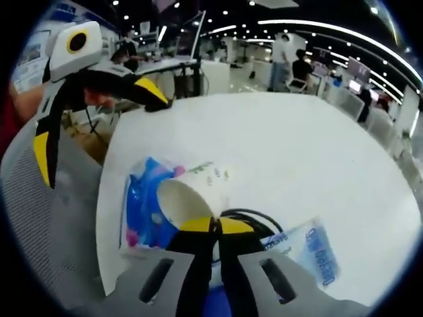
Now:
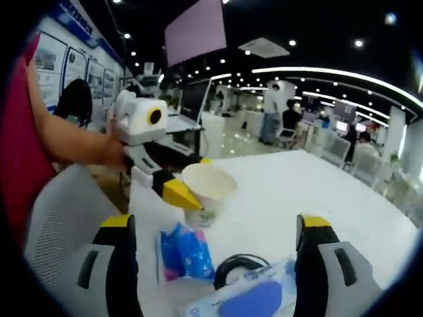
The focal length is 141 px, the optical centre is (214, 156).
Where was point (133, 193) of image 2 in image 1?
[114, 138]
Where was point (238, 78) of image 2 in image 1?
[244, 30]
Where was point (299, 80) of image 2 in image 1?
[310, 35]
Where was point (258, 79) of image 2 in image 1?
[265, 31]
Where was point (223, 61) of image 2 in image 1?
[225, 12]
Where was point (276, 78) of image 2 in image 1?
[285, 30]
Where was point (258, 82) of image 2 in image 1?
[265, 34]
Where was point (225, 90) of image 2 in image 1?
[231, 42]
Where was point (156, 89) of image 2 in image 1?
[156, 47]
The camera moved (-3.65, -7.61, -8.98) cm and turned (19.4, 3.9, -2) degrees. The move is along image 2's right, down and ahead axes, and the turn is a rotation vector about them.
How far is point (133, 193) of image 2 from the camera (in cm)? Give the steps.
Match in image 1: (114, 138)
Lens distortion: too large to triangulate
Depth ≈ 38.2 cm
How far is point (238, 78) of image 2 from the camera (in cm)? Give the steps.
Match in image 1: (244, 30)
Lens distortion: too large to triangulate
Depth ≈ 483.9 cm
